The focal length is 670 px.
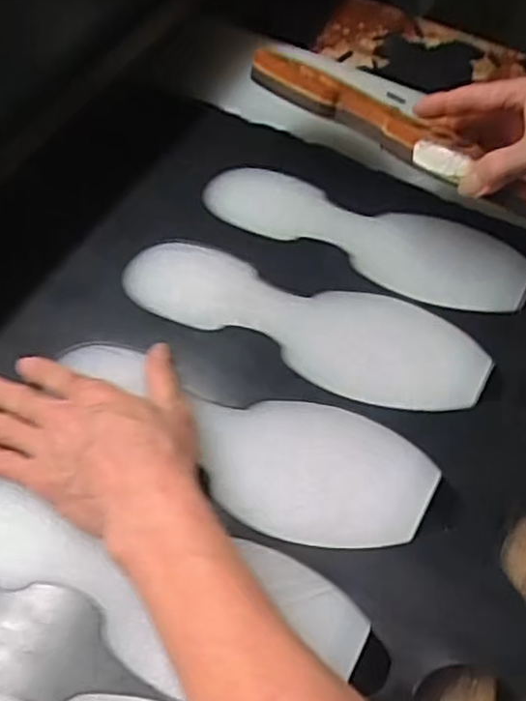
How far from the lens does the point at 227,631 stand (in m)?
0.307

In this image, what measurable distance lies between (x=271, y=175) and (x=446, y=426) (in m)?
0.268

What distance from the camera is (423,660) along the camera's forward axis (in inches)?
14.54

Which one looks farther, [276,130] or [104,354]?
[276,130]

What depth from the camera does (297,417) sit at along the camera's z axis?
1.491 feet

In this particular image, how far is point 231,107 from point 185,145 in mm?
66

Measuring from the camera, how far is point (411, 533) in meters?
0.410

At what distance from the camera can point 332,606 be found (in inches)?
15.05

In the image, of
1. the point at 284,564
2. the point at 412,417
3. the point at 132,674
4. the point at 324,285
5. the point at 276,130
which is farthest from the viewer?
the point at 276,130

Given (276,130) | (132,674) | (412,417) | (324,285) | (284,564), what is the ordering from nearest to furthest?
(132,674) → (284,564) → (412,417) → (324,285) → (276,130)

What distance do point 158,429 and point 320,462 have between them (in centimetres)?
11.2

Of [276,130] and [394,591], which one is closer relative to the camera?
[394,591]

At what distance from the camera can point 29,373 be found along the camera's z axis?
0.464 metres

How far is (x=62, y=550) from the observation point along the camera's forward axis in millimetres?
398

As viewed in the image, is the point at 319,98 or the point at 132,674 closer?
the point at 132,674

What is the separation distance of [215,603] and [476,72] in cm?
67.7

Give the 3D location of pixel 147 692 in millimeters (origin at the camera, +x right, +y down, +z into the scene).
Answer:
(-63, 187, 355)

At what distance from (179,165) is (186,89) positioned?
102mm

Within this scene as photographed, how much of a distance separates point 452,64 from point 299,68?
0.290 m

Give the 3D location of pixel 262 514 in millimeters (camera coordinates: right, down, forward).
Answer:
(0, 104, 415)

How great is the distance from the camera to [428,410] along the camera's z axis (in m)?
0.461

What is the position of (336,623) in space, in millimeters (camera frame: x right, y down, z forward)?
(43, 159, 377)

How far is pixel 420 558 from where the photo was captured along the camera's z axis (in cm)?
40.0
